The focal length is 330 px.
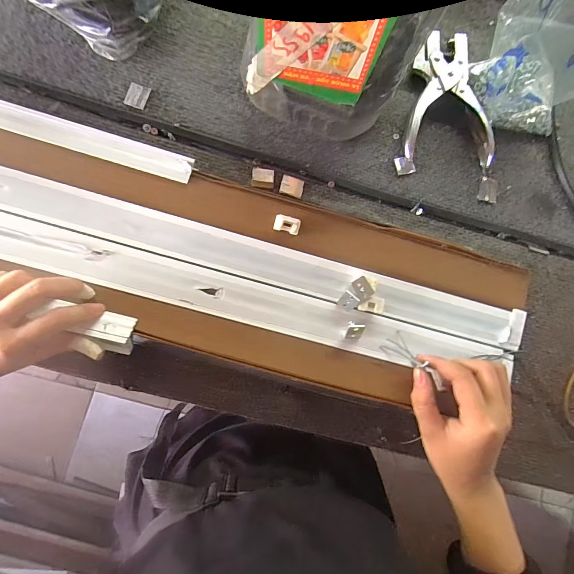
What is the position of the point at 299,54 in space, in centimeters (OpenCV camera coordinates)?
(1.0, -18.0, 25.6)

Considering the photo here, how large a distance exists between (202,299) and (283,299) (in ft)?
0.25

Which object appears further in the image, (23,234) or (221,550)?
(23,234)

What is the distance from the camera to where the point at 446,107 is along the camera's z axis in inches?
14.30

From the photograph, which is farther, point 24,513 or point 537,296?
point 24,513

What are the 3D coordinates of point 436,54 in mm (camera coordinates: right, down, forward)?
(163, -253, 360)

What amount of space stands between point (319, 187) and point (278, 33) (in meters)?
0.14

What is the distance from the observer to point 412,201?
36.1 cm

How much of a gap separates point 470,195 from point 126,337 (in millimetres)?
380

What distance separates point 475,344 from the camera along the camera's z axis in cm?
33.9

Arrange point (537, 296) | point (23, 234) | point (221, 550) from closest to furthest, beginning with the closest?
1. point (221, 550)
2. point (23, 234)
3. point (537, 296)

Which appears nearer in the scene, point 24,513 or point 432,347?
point 432,347

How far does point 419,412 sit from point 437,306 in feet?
0.35

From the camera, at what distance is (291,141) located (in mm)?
352

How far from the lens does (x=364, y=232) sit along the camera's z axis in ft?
1.11

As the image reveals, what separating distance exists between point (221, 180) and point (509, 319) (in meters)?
0.33

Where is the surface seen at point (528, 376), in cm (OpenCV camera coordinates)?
(26.7, 9.9, 36.7)

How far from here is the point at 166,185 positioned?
0.32m

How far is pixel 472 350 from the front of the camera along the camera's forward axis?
1.110 ft

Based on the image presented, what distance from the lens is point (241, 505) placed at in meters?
0.29

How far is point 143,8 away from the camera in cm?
32.3

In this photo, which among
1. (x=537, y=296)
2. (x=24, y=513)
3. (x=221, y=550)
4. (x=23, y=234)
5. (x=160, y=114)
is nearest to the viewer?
(x=221, y=550)

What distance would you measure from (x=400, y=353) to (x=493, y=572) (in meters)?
0.20
